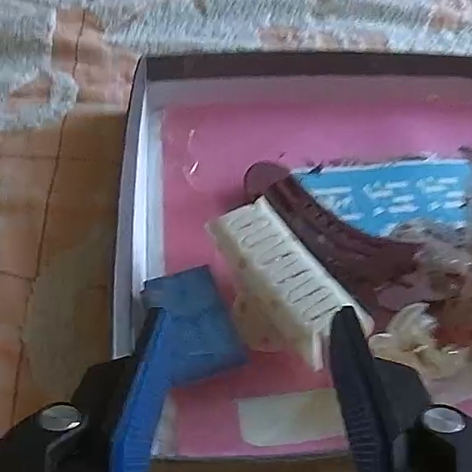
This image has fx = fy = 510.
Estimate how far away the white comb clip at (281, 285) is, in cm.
19.3
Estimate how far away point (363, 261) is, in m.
0.219
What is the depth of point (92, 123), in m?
0.296
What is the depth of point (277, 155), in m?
0.288
